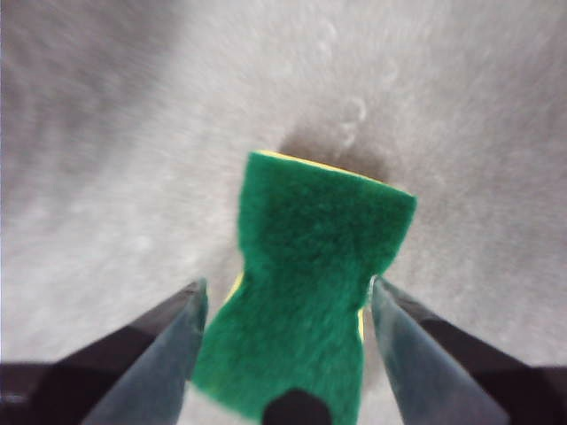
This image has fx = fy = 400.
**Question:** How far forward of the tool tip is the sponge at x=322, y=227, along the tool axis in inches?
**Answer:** 1.0 inches

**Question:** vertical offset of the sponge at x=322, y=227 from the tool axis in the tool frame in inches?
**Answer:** Up: 0.4 inches

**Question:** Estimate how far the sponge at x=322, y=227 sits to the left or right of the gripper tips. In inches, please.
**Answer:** Right: 0.5 inches

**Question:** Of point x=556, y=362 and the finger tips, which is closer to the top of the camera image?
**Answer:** The finger tips

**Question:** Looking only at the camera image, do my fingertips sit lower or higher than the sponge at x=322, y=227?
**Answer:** Lower

